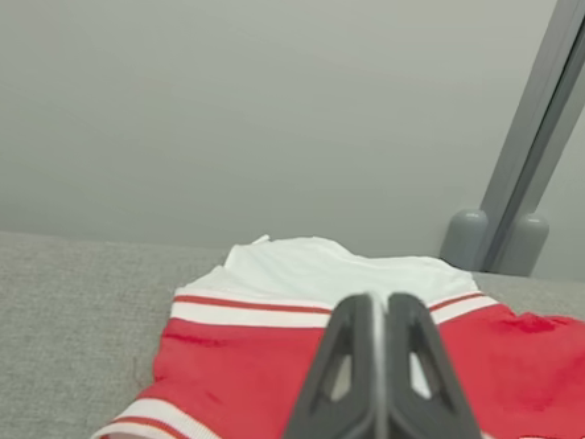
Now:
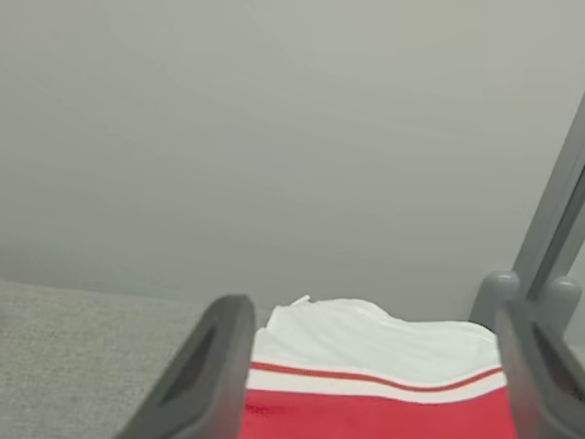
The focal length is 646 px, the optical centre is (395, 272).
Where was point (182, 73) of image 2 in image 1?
[134, 12]
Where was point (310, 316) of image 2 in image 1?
[269, 254]
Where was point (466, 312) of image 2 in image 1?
[435, 246]
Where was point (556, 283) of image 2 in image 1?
[524, 220]
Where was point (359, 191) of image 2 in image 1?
[323, 132]
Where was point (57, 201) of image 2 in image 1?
[14, 150]
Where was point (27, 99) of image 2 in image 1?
out of view
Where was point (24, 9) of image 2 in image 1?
out of view
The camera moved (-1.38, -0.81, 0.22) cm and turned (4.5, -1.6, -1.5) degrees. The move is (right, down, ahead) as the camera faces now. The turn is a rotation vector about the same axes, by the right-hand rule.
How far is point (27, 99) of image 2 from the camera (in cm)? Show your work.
Match in image 1: out of view, so can't triangulate
Depth: about 53.4 cm
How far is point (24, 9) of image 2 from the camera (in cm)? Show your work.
Match in image 1: out of view, so can't triangulate
Depth: about 49.4 cm
